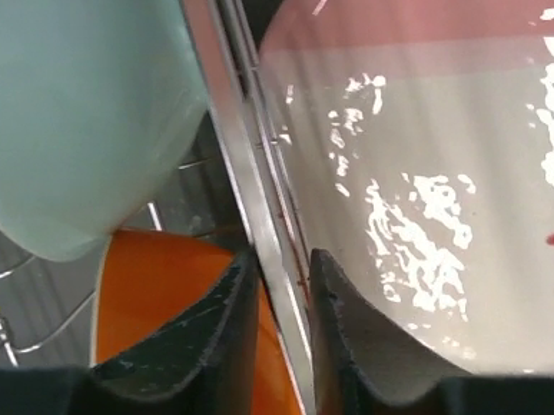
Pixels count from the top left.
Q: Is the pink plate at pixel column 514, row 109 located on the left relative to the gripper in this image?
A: Nope.
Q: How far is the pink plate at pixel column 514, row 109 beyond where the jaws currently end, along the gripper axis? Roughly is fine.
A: 3 inches ahead.
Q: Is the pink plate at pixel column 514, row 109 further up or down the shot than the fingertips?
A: In the shot, the pink plate at pixel column 514, row 109 appears further up.
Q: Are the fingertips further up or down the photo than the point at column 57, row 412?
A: In the photo, the fingertips appear further up.
